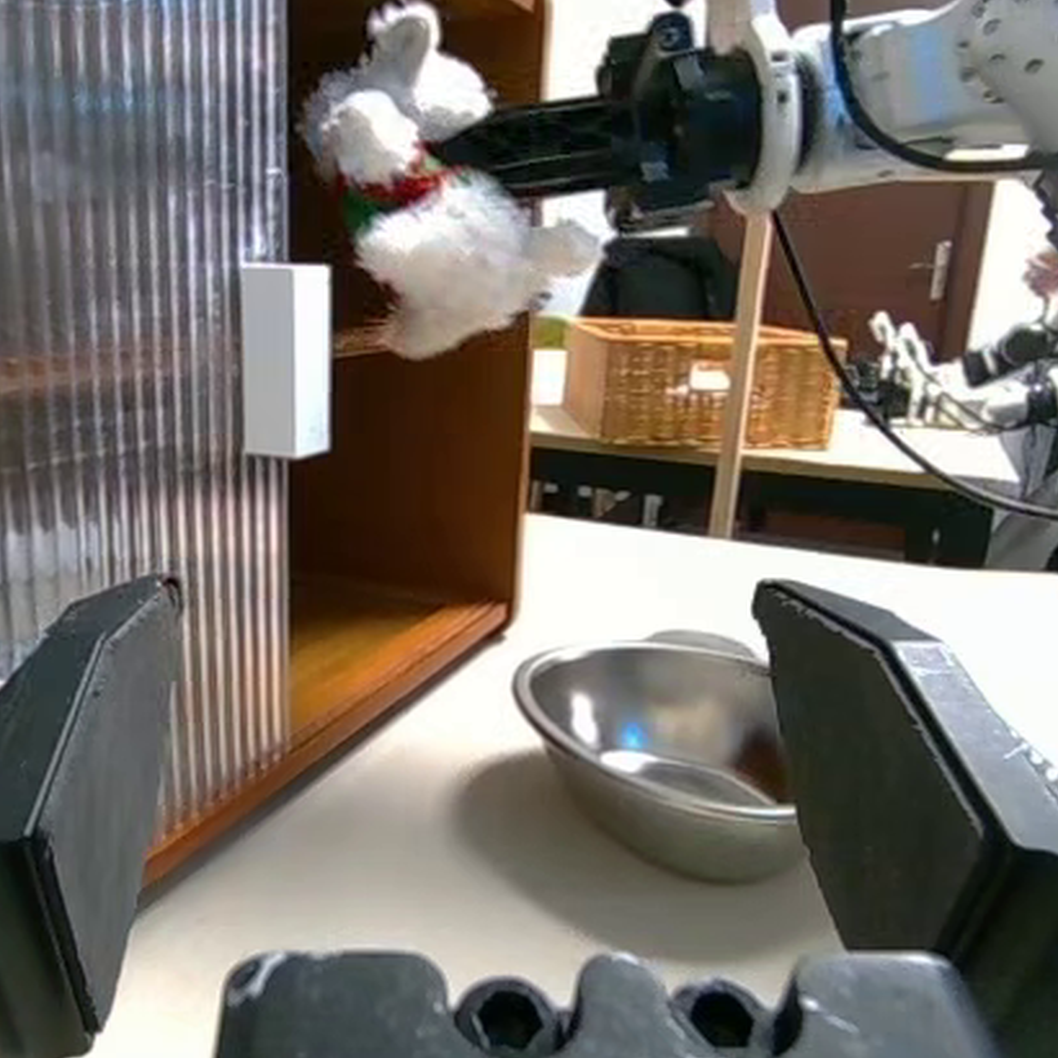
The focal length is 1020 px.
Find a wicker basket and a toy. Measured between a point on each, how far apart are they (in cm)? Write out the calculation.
Wicker basket: at (648, 383), depth ≈ 118.3 cm
Toy: at (442, 236), depth ≈ 37.4 cm
Gap across the image ≈ 28.4 cm
Depth gap = 118.3 - 37.4 = 80.9 cm
Straight-line distance = sqrt(gap across the image^2 + depth gap^2) = sqrt(28.4^2 + 80.9^2) = 85.7 cm
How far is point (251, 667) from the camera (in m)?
0.35
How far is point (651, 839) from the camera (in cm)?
33.4
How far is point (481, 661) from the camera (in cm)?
51.6
